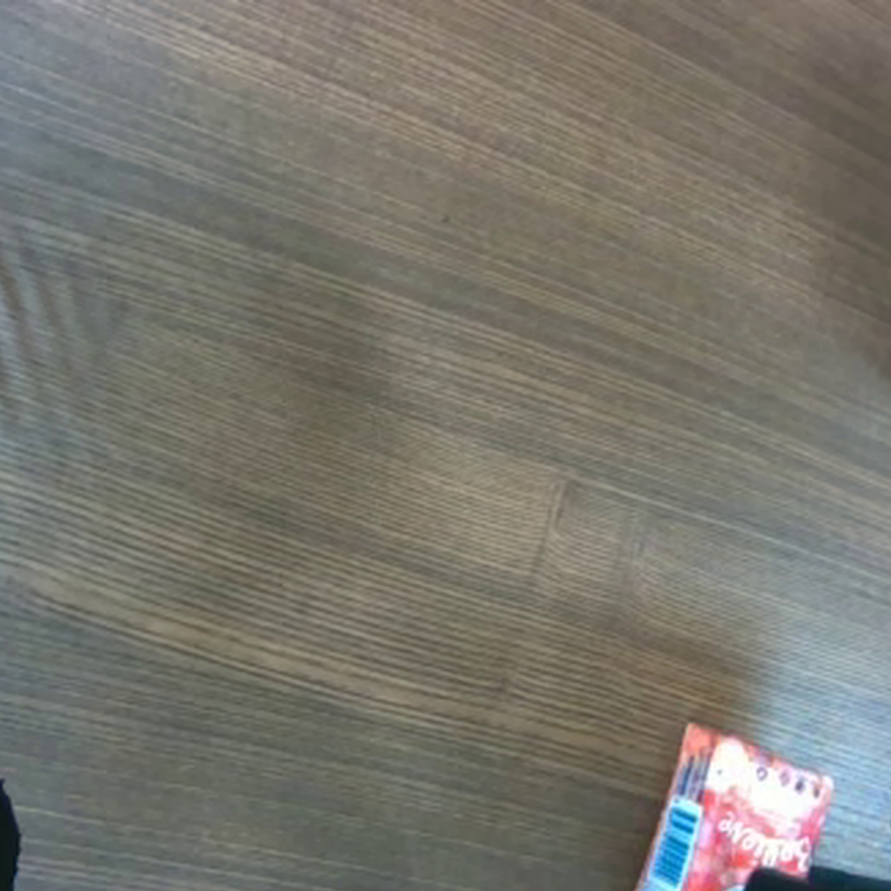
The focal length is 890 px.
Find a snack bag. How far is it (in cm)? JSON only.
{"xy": [741, 823], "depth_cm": 31.2}
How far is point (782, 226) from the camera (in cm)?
37.4
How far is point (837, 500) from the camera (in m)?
0.369
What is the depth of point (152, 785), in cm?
28.1
